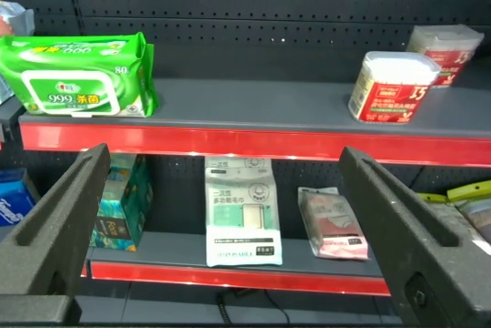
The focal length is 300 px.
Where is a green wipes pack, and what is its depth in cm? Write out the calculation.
Pixel: (80, 76)
Endpoints: (5, 77), (150, 74)
Apparent size = sqrt((150 - 5)^2 + (77 - 74)^2) = 145 px
Actual size: about 18.4 cm
Depth = focal length * actual size / apparent size = 300 * 18.4 / 145 = 38.1 cm
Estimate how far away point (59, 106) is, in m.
0.408
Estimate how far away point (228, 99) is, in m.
0.469
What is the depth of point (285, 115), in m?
0.432
